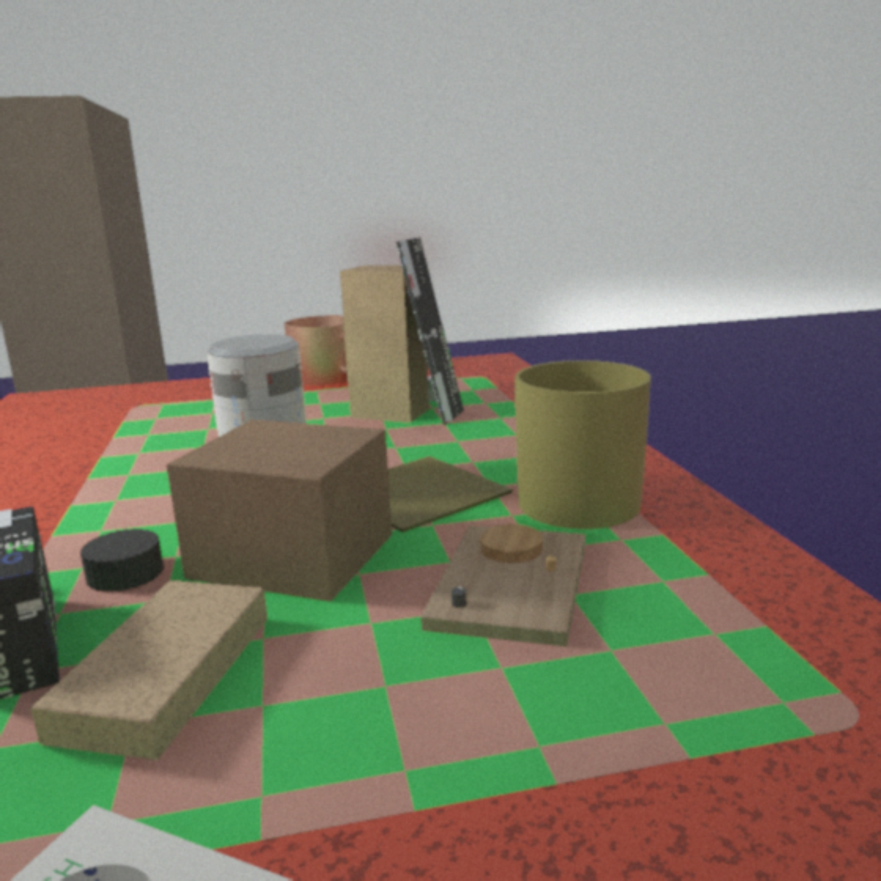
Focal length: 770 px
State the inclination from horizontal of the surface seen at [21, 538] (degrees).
about 0°
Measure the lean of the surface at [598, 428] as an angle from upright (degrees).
about 1°
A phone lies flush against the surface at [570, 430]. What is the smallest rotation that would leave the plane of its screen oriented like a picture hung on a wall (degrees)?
about 1°
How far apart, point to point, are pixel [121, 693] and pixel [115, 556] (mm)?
about 146 millimetres
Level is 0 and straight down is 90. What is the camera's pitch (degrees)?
about 19°
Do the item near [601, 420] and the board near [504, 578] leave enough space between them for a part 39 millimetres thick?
no
